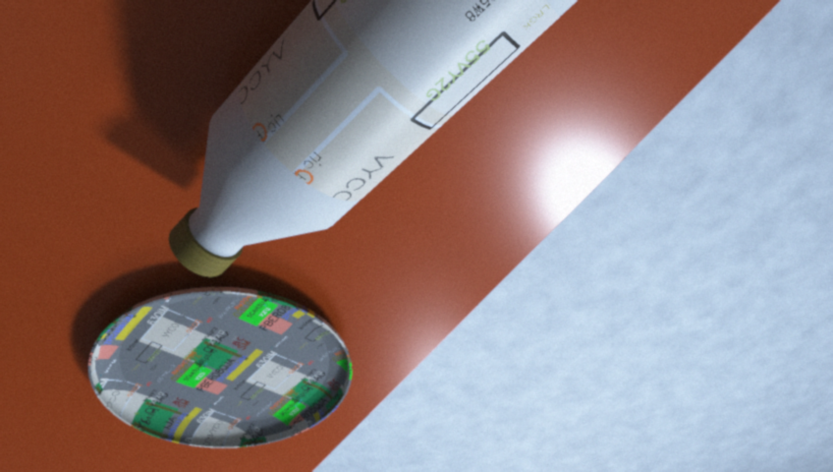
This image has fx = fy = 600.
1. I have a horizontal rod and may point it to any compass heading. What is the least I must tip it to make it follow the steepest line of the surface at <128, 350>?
0°
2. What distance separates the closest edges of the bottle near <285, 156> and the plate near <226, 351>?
41mm
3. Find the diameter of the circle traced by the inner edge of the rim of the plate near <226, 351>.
153mm
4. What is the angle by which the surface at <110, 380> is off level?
26°
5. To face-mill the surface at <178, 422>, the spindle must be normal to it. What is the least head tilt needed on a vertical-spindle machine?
20°
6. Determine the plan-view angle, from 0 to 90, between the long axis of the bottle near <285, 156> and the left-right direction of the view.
44°
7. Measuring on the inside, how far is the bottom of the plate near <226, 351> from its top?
11mm
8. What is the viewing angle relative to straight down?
41°
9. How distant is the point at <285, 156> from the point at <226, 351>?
196mm
